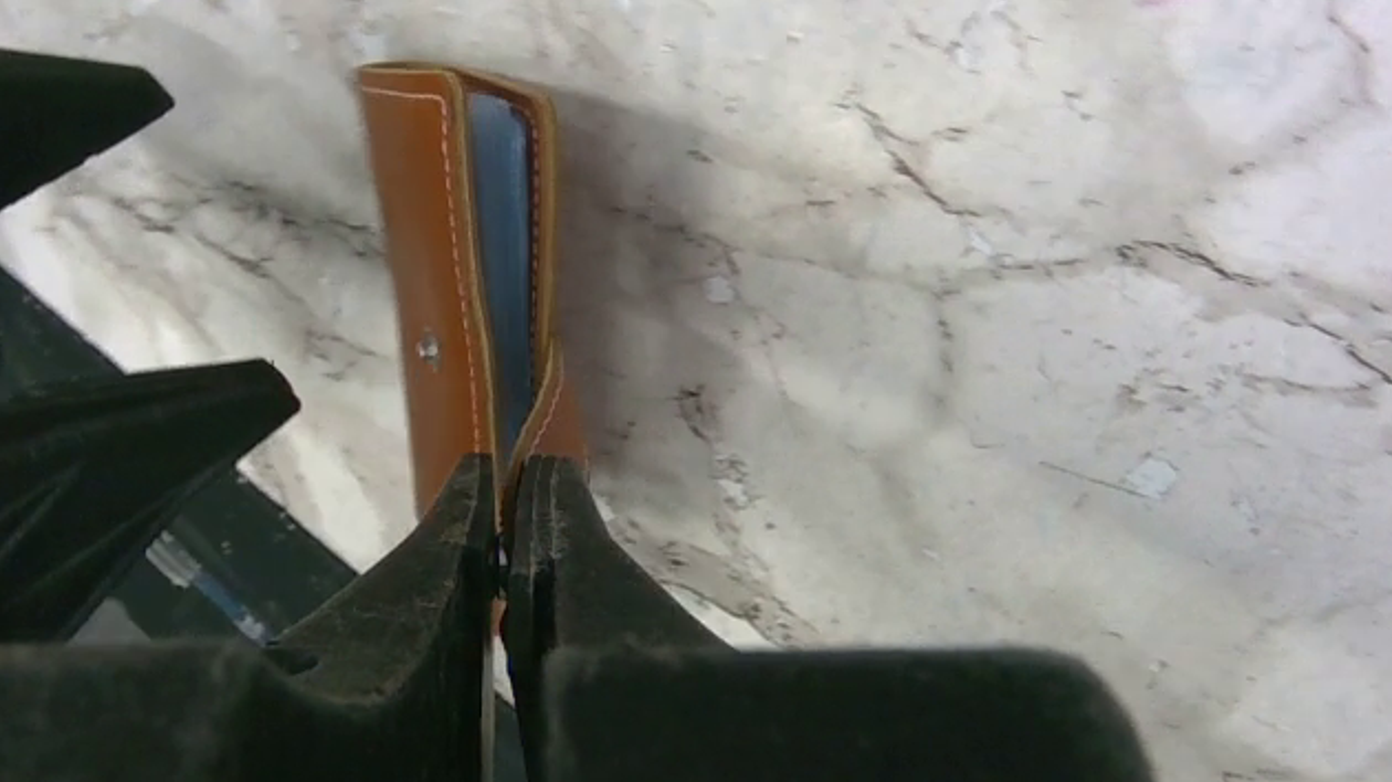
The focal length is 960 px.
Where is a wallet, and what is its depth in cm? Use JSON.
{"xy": [462, 127], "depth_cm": 15.3}
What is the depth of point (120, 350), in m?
0.338
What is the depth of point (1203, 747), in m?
0.171
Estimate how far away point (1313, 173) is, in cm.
13.4
